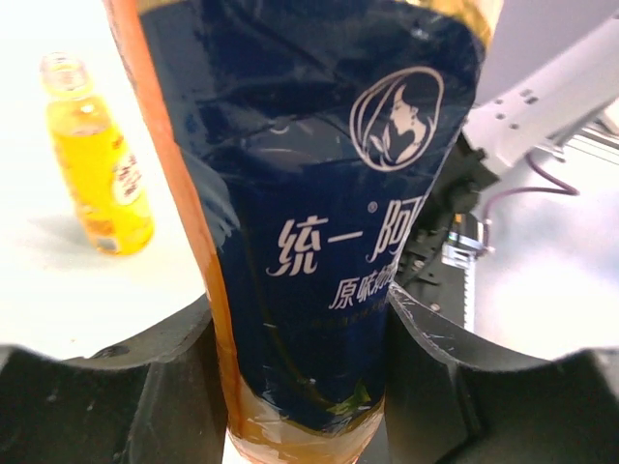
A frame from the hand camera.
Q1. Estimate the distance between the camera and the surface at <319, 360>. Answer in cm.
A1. Close to 9.1 centimetres.

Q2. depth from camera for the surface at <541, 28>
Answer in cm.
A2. The depth is 57.7 centimetres.

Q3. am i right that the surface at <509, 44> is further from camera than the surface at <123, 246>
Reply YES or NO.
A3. YES.

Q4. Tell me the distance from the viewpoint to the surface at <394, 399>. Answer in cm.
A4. 9.9 centimetres from the camera.

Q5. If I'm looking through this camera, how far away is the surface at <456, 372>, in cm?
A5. Approximately 6.1 centimetres.

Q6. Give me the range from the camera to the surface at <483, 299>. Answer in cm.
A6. 48.2 centimetres from the camera.

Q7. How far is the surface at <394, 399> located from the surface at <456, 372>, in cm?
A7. Around 4.4 centimetres.

